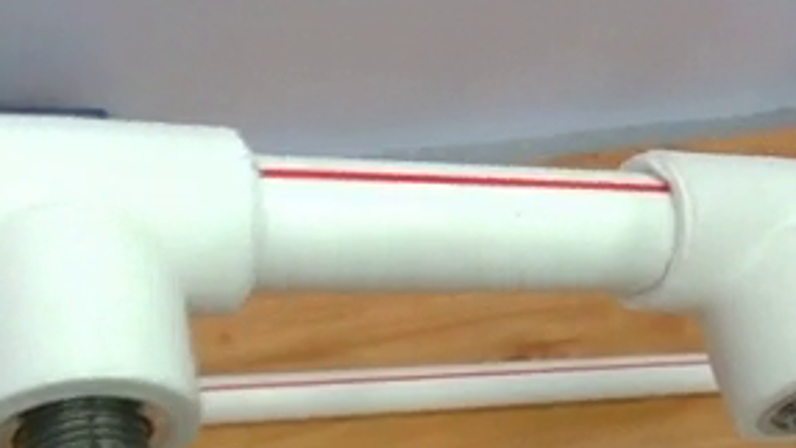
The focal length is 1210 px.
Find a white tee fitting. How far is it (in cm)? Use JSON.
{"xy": [791, 229], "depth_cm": 24.2}
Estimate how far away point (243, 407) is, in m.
0.65
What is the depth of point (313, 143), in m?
0.77
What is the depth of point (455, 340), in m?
0.73
